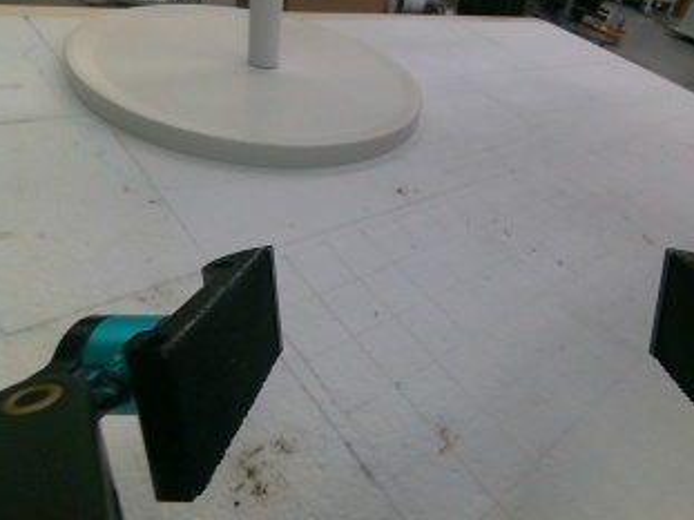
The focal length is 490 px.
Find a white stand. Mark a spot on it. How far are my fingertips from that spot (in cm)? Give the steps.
Where the fingertips would meet: pixel (461, 284), depth ≈ 11.4 cm
White stand: pixel (315, 103), depth ≈ 28.5 cm
Forward = object depth − fingertip depth = 28.5 − 11.4 = 17.1 cm
Right of the fingertips ≈ -7.1 cm
Down from the fingertips ≈ -9.5 cm
Straight-line distance = √(forward² + right² + down²) = √(17.1² + (-7.1)² + (-9.5)²) = 20.8 cm
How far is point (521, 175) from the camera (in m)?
0.30
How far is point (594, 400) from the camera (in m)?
0.18
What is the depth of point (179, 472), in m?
0.07
